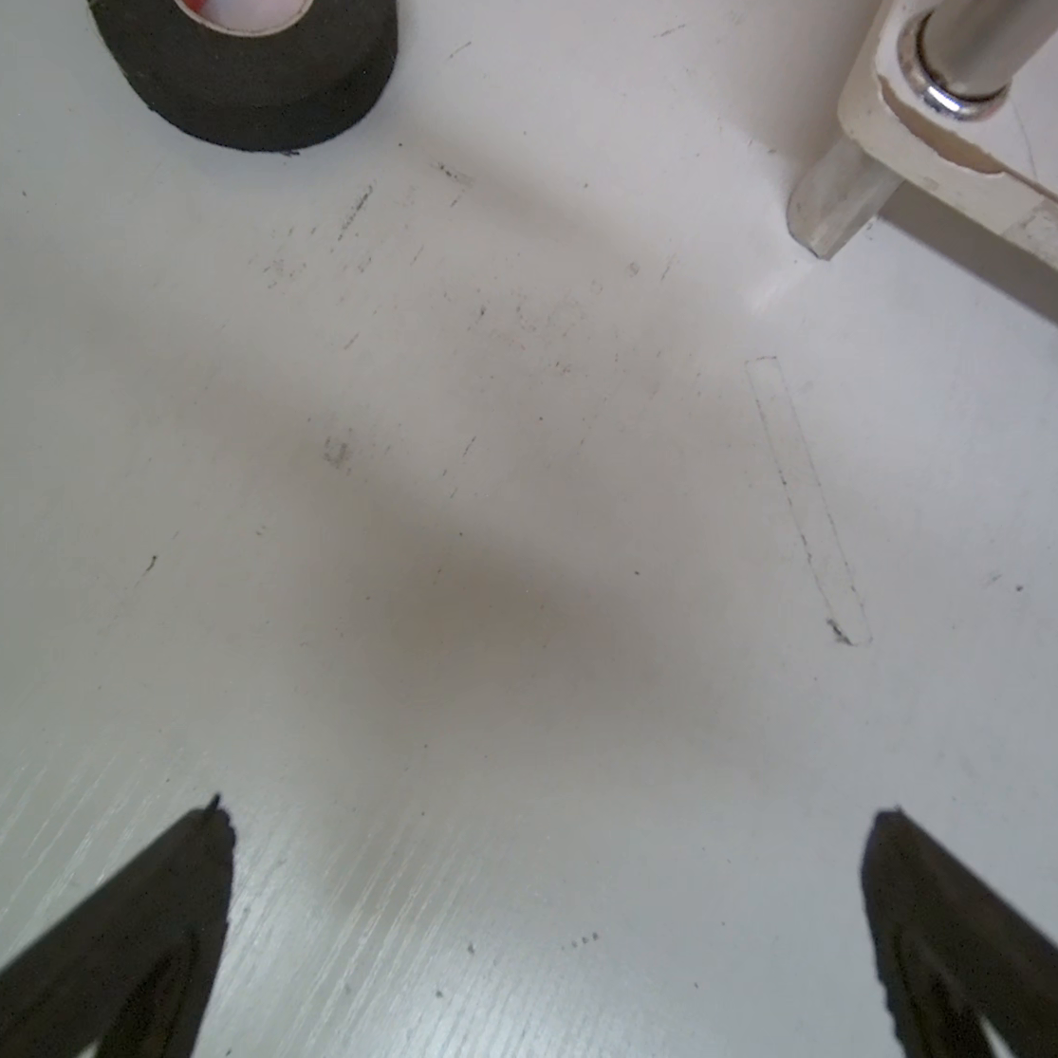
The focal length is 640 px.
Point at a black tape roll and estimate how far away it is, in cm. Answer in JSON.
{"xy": [256, 87], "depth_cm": 18.4}
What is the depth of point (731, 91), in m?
0.23
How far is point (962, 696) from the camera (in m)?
0.20
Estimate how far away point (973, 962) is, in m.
0.07
